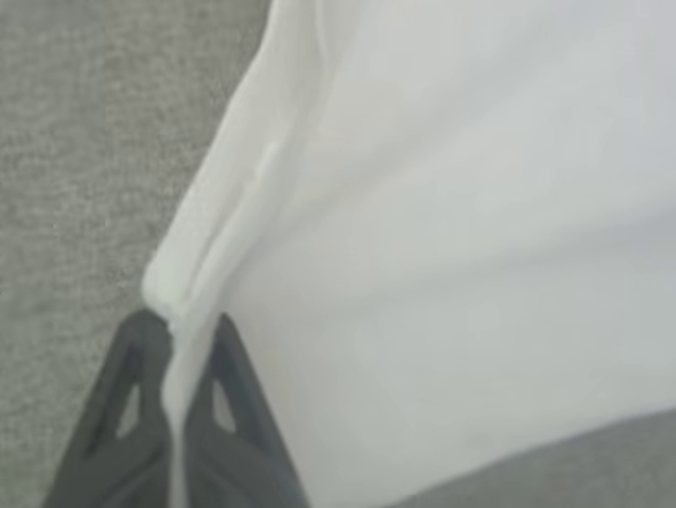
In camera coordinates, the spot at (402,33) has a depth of 14.8cm.
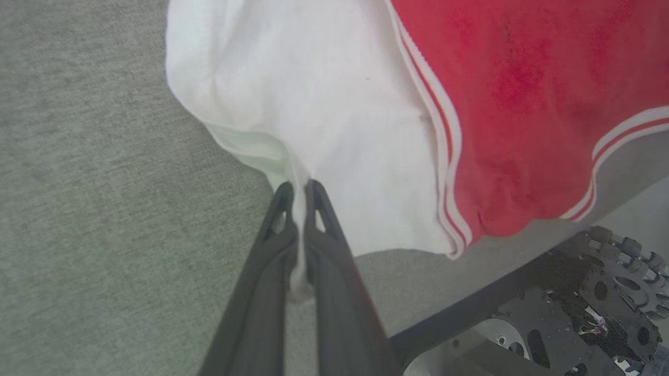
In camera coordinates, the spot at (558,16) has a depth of 16.1cm.
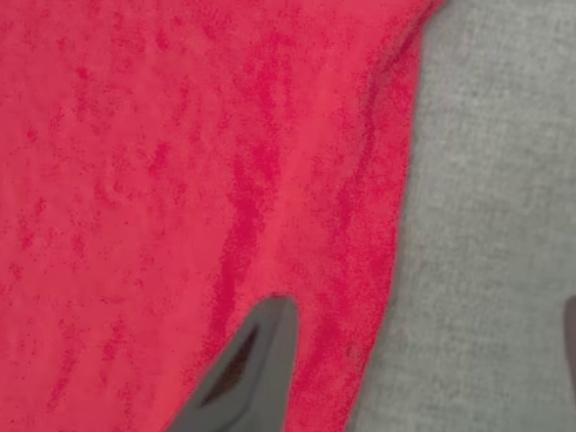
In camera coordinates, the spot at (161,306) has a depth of 19.0cm.
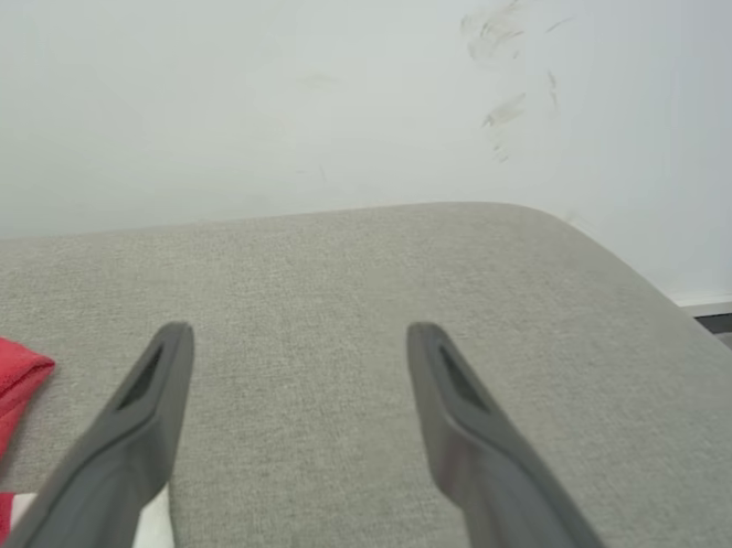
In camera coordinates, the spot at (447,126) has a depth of 61.1cm.
